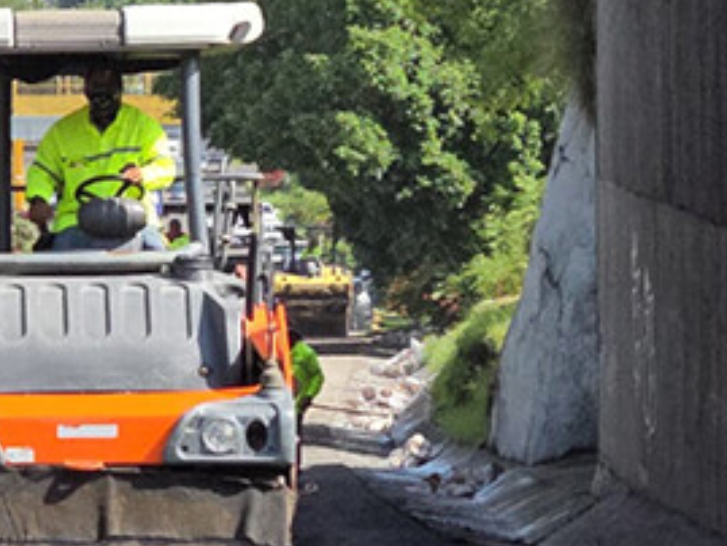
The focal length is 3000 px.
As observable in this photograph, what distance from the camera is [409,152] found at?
73297mm

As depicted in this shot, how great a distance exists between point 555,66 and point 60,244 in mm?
17941

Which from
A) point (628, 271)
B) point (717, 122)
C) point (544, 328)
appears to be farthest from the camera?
point (544, 328)

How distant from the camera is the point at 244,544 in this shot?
1291 cm

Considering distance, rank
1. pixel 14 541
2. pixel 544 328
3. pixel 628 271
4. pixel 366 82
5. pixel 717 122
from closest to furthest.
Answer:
pixel 14 541 → pixel 717 122 → pixel 628 271 → pixel 544 328 → pixel 366 82

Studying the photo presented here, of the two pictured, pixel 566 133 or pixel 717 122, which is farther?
pixel 566 133

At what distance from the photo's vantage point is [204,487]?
42.2 ft

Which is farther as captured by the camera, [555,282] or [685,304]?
[555,282]

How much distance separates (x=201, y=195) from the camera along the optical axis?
573 inches

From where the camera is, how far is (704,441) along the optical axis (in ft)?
70.1

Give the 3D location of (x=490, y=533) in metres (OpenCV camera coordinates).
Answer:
(1.19, 2.44, 28.15)

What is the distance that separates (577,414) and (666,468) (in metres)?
8.97

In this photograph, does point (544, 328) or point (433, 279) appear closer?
point (544, 328)

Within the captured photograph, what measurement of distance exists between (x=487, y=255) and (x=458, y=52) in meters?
8.90

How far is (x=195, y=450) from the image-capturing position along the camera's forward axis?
1275cm

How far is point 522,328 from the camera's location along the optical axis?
1377 inches

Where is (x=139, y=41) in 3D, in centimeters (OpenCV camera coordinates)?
(-106, -109, 1418)

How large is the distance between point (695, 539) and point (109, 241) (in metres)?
8.02

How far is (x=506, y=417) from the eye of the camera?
3469 cm

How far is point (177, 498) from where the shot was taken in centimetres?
1284

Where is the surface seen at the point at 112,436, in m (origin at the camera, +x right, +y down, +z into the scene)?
(-1.08, 0.70, 12.82)

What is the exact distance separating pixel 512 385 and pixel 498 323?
9.49 meters

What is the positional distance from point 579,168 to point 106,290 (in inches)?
846
